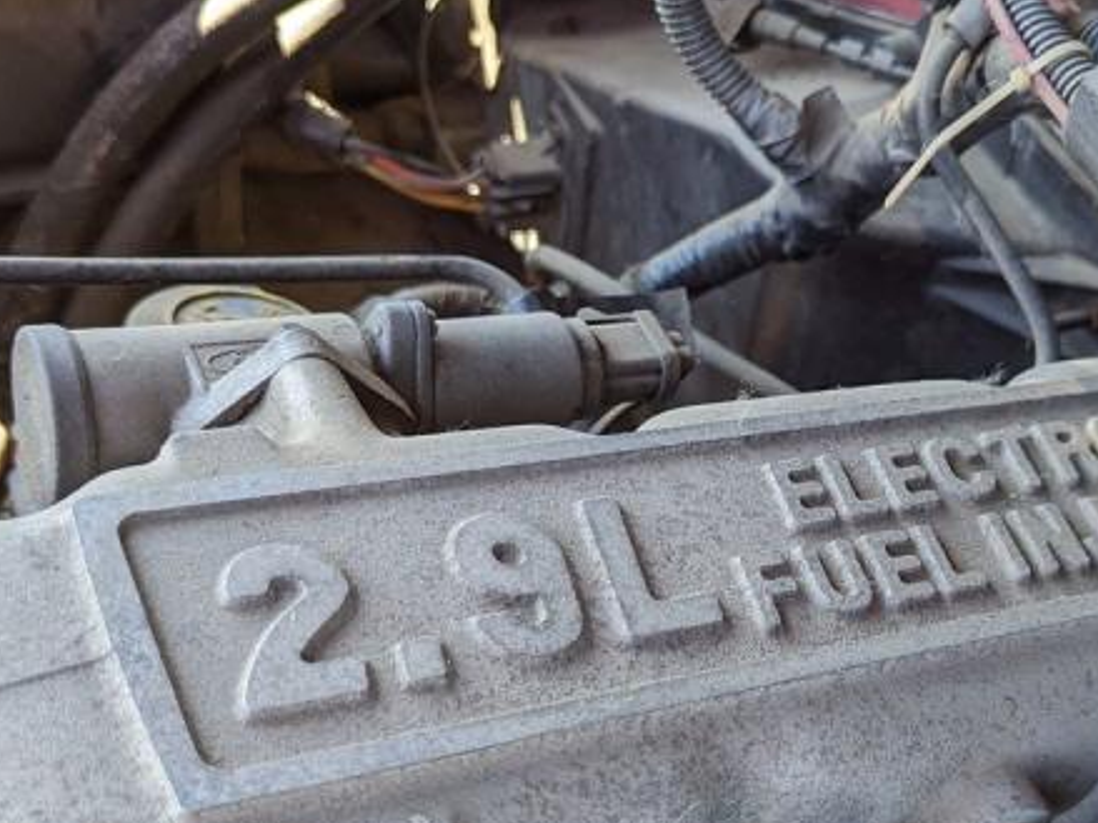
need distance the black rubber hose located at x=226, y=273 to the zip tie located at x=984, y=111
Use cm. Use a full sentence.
Going straight from the black rubber hose located at x=226, y=273 to the zip tie located at x=984, y=111 covers 23.4cm.

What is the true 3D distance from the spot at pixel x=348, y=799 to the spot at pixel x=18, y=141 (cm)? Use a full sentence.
The Euclidean distance from the spot at pixel x=348, y=799 to the spot at pixel x=18, y=141 measures 51.2cm.

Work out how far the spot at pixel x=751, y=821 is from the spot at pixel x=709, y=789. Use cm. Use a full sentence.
The 3D distance between the spot at pixel x=751, y=821 and the spot at pixel x=709, y=789 comes to 1.4cm.

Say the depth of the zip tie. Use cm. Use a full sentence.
The zip tie is at a depth of 57.1cm.

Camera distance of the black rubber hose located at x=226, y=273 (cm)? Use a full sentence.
From the look of it, the black rubber hose located at x=226, y=273 is 57.2cm from the camera.

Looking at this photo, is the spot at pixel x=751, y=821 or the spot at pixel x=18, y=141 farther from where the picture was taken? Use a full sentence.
Measured from the camera, the farther of the spot at pixel x=751, y=821 and the spot at pixel x=18, y=141 is the spot at pixel x=18, y=141.

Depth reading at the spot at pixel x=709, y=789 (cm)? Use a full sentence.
The distance between the camera and the spot at pixel x=709, y=789 comes out to 40.3cm.

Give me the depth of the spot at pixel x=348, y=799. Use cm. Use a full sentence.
Measured from the camera, the spot at pixel x=348, y=799 is 37.5cm away.

